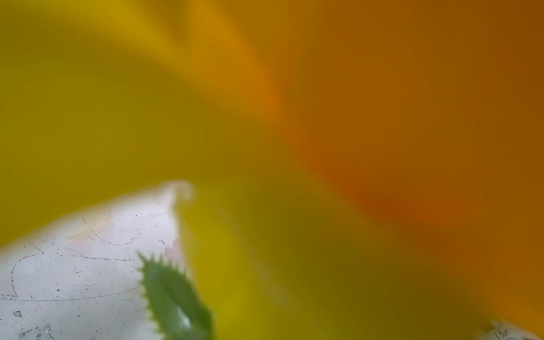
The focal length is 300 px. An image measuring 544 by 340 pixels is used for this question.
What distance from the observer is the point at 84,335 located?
0.39 m

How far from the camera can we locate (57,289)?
400 mm

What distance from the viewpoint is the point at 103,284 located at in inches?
17.86

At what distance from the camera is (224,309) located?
4.09 inches

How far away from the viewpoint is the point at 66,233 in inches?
18.32

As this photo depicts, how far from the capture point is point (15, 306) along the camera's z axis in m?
0.35
